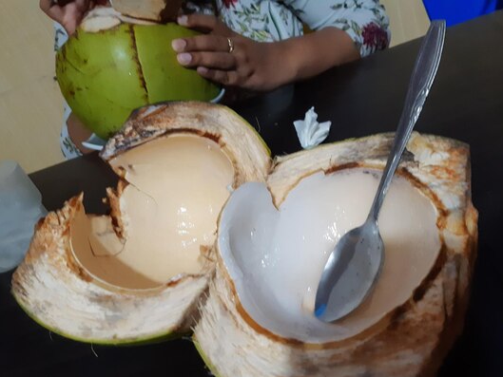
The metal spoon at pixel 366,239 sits 0.50 metres from the camera.
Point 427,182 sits 0.51 metres from the camera.
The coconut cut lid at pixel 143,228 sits 0.60 metres from the camera.
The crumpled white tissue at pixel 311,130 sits 0.74 metres from the camera.
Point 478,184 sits 0.64 metres from the camera.
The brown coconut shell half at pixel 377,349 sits 0.45 metres from the camera.
